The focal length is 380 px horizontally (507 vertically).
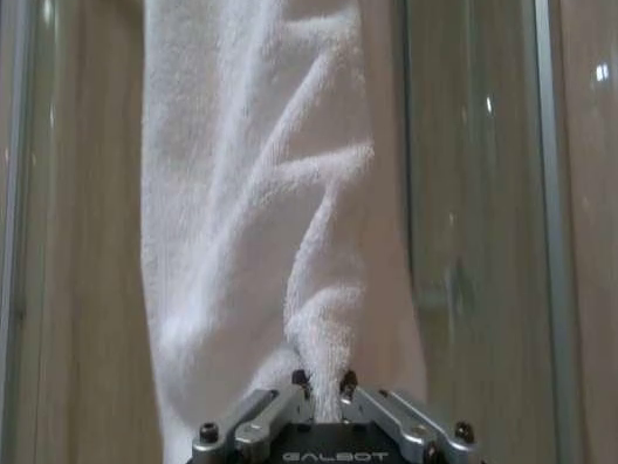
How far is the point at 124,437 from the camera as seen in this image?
101.1 cm

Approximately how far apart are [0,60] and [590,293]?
100.3 cm

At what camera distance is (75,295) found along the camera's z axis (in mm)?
989

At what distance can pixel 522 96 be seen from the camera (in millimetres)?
688

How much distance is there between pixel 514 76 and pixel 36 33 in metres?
0.816

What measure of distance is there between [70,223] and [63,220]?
0.65 inches

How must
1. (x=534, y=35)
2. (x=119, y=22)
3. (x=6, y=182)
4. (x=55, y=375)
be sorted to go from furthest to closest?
(x=119, y=22) → (x=55, y=375) → (x=534, y=35) → (x=6, y=182)

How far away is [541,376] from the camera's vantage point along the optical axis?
65.8 centimetres

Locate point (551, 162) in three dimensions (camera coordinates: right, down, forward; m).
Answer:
(0.417, -0.089, 0.657)

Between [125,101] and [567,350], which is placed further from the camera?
[125,101]

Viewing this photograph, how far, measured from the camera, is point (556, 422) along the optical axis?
0.637 m

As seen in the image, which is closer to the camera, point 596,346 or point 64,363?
point 596,346

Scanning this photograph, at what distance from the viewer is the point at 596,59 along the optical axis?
2.100 feet

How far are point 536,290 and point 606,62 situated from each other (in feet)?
0.972

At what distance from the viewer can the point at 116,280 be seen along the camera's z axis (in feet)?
3.450

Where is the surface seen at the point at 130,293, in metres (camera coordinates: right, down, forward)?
(-0.510, 0.131, 1.069)

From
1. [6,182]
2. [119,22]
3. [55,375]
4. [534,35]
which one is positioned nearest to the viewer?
[6,182]

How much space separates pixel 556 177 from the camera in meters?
0.652

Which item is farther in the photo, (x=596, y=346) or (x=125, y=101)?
(x=125, y=101)

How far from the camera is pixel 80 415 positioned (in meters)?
0.960

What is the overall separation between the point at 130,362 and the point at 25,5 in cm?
70.4

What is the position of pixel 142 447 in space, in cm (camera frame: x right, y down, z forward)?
(-46.8, 45.1, 103.1)

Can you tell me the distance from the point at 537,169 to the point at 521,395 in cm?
30.1
